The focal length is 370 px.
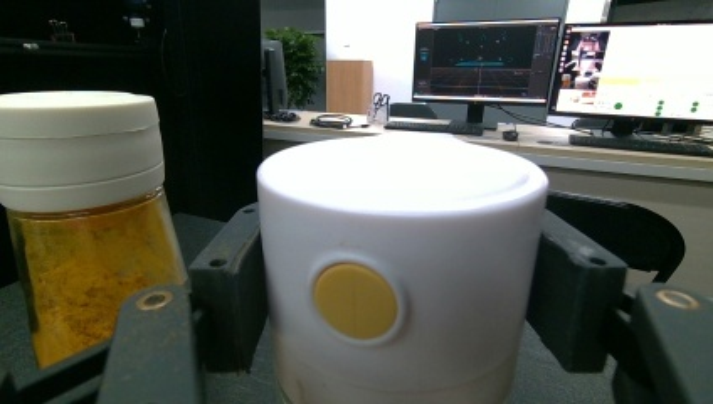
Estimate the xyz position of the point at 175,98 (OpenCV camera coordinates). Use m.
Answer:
(-0.697, -0.399, 1.413)

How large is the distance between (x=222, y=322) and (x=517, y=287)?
0.056 m

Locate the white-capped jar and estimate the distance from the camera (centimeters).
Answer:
(89,223), 14.9 centimeters

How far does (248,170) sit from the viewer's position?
58.67 inches

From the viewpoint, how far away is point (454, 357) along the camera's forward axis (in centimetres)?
6.4

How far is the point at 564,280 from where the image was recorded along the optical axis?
7.3 centimetres

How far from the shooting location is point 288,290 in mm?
68

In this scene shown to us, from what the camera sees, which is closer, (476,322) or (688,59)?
(476,322)

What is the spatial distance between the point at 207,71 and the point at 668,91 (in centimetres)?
171.1

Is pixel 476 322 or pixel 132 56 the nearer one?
pixel 476 322

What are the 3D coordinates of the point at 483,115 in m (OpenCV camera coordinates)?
(0.614, -0.414, 1.757)

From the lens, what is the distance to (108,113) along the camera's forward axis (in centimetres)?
14.6

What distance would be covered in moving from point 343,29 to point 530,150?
10.001ft

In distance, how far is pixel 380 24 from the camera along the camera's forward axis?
11.836 ft

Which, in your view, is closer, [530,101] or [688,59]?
[688,59]

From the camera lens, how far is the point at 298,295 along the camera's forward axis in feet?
0.216

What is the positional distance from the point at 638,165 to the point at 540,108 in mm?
601

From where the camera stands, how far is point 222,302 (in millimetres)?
69
